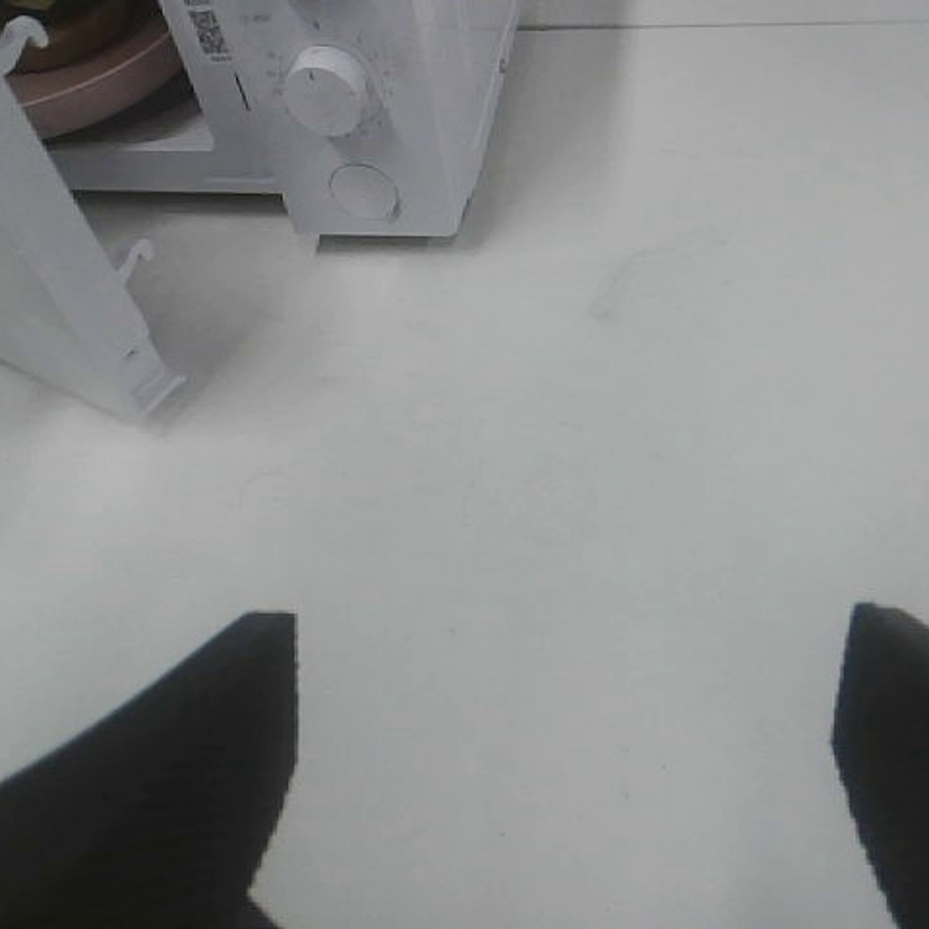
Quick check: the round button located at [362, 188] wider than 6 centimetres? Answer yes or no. no
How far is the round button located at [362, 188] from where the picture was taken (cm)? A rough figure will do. about 51 centimetres
